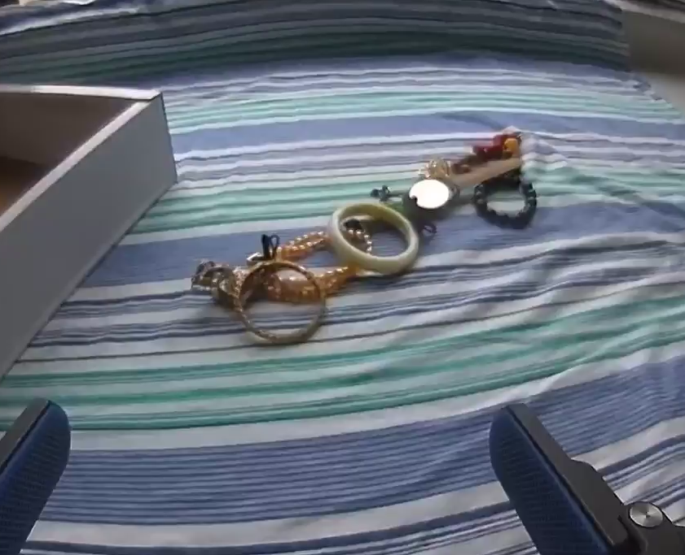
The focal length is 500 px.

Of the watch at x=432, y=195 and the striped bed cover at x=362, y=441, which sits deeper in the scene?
The watch.

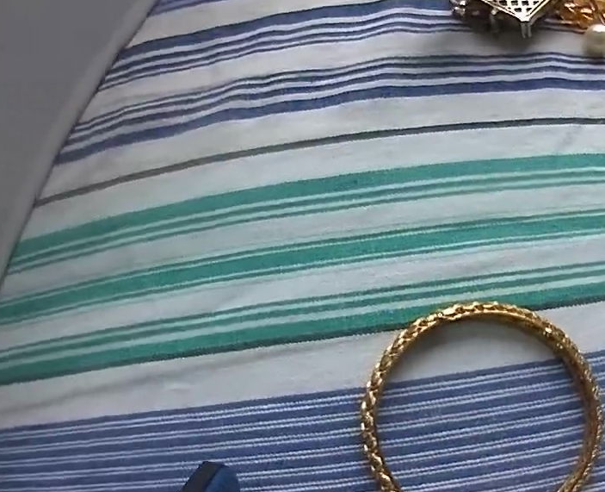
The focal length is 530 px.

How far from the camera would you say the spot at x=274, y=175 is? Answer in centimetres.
Roughly 16.4cm.

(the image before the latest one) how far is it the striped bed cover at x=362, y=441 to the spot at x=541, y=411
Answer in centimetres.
Roughly 12.2cm.

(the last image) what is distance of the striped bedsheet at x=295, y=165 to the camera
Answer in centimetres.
Roughly 16.3cm.

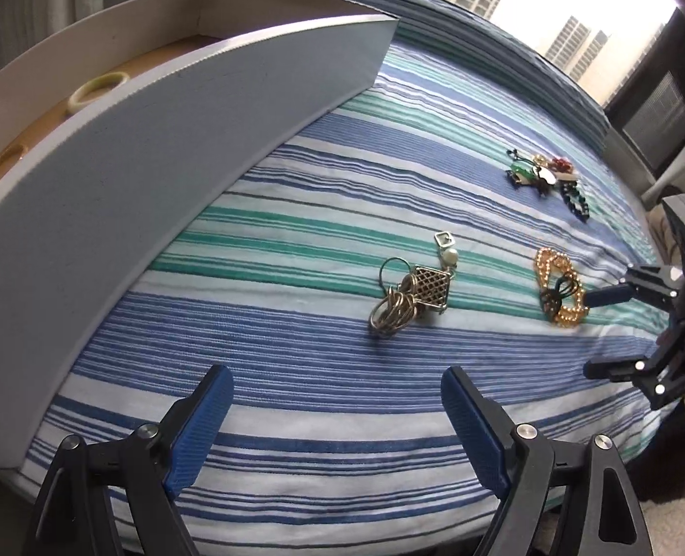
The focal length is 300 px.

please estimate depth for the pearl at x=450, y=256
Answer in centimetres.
Roughly 19.9cm.

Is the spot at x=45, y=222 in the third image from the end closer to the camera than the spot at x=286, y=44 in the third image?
No.

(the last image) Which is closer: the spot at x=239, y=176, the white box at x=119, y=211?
The white box at x=119, y=211.

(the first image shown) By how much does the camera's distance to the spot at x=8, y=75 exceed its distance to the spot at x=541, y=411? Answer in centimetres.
Roughly 31.9cm.

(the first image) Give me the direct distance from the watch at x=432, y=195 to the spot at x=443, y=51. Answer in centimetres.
Roughly 43.2cm.

